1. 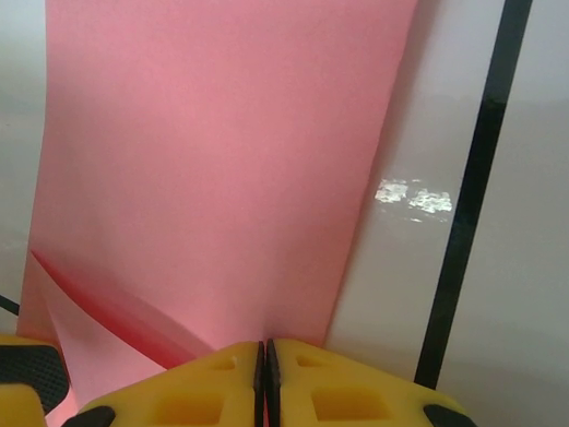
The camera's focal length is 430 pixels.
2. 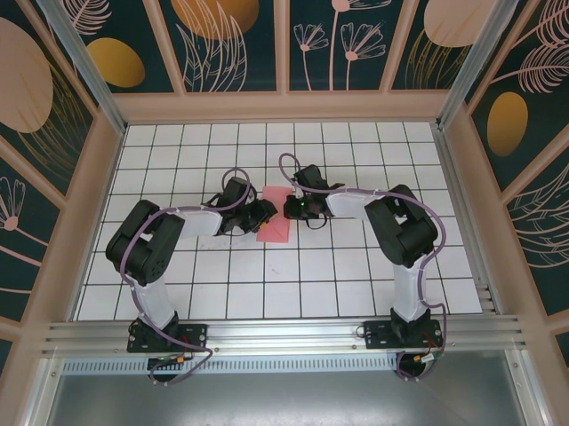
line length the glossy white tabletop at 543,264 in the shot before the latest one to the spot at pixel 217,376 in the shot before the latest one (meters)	0.057
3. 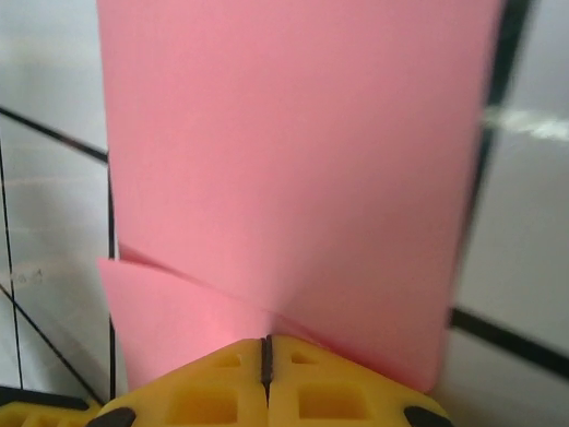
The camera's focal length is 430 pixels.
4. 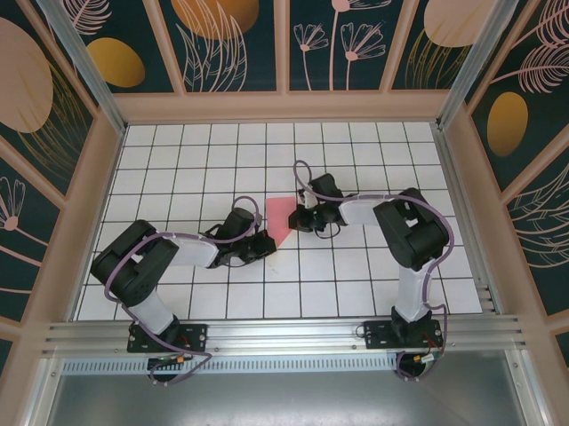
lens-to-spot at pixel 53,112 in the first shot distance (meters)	0.118
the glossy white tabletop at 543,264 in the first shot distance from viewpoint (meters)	0.073
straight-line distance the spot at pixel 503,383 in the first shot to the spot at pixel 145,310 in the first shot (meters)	0.081
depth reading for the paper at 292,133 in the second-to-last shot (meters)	0.083
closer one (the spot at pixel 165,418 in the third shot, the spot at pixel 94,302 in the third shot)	spot at pixel 165,418 in the third shot
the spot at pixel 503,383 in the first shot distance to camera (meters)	0.078
